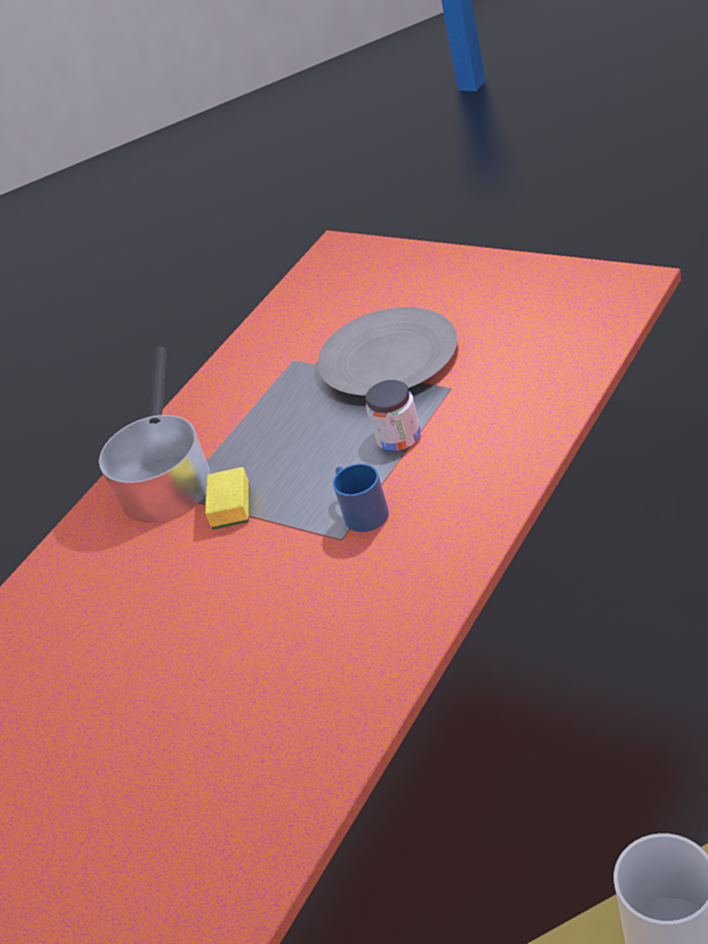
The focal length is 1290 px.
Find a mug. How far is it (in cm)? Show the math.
Location: (360, 497)
Edges: (351, 464), (370, 530)
Span in the image = √((370 − 351)² + (530 − 464)²) = 69 px
Actual span ≈ 10.8 cm
Depth = focal length × actual span ÷ span in the image = 1290 × 10.8 ÷ 69 = 201.9 cm
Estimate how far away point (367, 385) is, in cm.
229.2
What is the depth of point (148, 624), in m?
1.986
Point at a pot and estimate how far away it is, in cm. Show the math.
Location: (153, 457)
Edges: (100, 456), (190, 423)
Span in the image = √((190 − 100)² + (456 − 423)²) = 96 px
Actual span ≈ 16.2 cm
Depth = focal length × actual span ÷ span in the image = 1290 × 16.2 ÷ 96 = 217.7 cm
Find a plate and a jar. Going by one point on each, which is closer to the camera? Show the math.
Plate: pixel (387, 348), depth ≈ 236.7 cm
Jar: pixel (393, 415), depth ≈ 209.7 cm
Comparison: 209.7 < 236.7
Closer: jar
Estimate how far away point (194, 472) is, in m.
2.144
